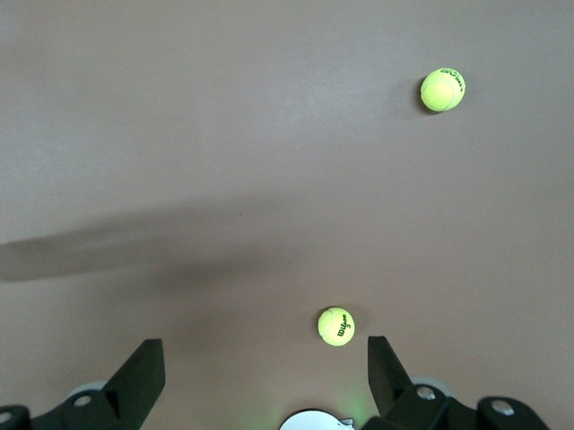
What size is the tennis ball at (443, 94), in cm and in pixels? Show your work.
True size ≈ 6.5 cm
Edges: (443, 68), (443, 110)
Size in the image = 110 − 68 = 42 px
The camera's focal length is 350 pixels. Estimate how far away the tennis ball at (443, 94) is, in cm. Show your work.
Depth = focal length × true size / size in the image = 350 × 6.5 / 42 = 54.2 cm
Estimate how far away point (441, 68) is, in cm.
59.0
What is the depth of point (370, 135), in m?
0.613
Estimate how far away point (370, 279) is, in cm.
67.0
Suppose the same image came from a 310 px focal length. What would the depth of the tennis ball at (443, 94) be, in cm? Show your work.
Depth = focal length × true size / size in the image = 310 × 6.5 / 42 = 48.0 cm
